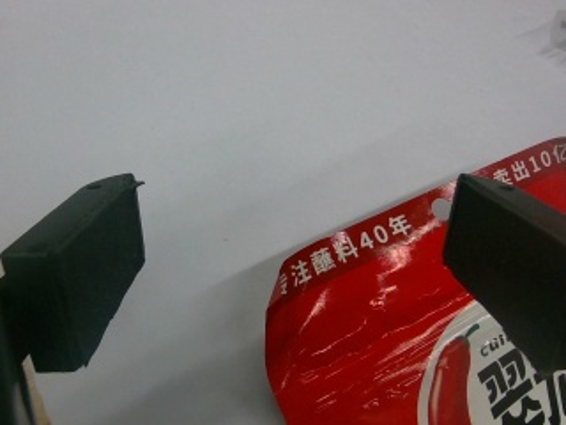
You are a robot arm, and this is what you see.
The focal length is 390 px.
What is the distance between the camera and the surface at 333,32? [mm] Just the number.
239
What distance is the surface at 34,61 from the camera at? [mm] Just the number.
180
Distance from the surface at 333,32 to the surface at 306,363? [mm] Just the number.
201
